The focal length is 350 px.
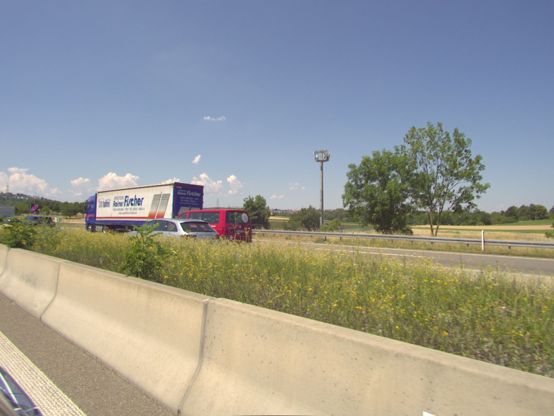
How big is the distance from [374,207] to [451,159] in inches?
251

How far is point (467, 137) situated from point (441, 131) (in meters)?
1.68

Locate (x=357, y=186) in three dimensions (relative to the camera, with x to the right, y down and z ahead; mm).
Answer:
(6415, -1670, 27696)

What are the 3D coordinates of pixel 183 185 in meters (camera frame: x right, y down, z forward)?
(-6.55, -1.53, 24.27)

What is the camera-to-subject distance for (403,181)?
25.8 meters

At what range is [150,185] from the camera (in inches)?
1061

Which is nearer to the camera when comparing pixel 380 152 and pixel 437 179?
pixel 437 179

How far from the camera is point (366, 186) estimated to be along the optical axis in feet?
86.5

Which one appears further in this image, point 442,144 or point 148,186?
point 148,186

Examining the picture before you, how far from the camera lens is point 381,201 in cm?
2551

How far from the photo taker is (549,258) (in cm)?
1587

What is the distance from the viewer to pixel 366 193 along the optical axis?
86.3 feet

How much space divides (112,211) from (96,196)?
13.8ft

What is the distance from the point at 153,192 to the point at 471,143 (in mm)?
22632

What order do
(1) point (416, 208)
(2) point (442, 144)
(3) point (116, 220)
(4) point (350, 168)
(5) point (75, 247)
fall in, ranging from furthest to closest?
(3) point (116, 220), (4) point (350, 168), (1) point (416, 208), (2) point (442, 144), (5) point (75, 247)

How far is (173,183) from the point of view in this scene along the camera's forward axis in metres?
24.7

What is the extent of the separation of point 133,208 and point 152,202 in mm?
2900

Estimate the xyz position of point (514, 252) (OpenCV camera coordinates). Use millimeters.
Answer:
(12480, 2281, 18149)

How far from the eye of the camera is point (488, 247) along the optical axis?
63.5 ft

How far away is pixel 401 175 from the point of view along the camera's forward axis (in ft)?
84.5

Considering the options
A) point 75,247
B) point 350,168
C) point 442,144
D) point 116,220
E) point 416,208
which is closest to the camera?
point 75,247

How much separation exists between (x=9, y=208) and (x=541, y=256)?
76716 mm

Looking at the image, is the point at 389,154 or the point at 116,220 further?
the point at 116,220
